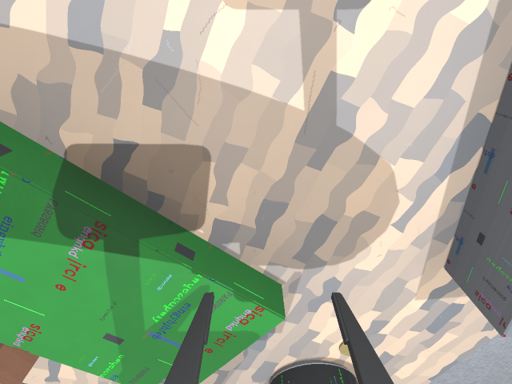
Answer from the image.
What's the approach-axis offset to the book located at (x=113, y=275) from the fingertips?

1 centimetre

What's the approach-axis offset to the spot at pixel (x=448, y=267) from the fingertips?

3 centimetres

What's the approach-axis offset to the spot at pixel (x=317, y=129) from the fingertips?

4 centimetres

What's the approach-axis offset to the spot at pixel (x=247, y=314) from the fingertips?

1 centimetre

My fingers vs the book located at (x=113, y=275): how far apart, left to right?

left by 9 centimetres

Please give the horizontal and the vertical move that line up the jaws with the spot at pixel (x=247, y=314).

left by 1 centimetre; down by 3 centimetres

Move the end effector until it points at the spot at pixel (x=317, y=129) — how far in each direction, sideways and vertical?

right by 2 centimetres; up by 8 centimetres

